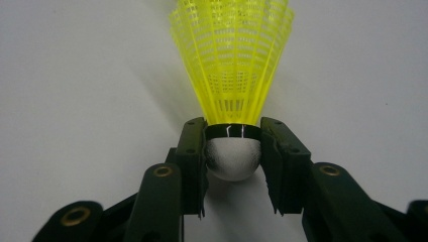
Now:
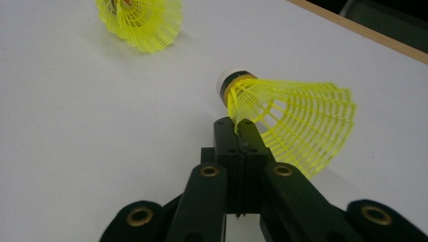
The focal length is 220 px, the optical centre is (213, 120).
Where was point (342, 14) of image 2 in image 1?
out of view
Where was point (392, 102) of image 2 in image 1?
out of view
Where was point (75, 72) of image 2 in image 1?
[133, 48]
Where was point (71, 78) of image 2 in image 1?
[128, 56]
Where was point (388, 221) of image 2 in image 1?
on the gripper
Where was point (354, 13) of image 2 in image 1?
out of view
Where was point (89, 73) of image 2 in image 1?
[150, 51]
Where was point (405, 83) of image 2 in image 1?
out of view
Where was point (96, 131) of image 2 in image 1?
[157, 137]
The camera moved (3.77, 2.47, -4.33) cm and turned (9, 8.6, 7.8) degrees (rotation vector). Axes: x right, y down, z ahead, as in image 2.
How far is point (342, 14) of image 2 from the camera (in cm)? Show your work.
Same point in image 1: out of view, so can't triangulate
Depth: about 134.7 cm
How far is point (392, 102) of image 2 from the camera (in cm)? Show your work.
Same point in image 1: out of view, so can't triangulate
Depth: about 22.8 cm
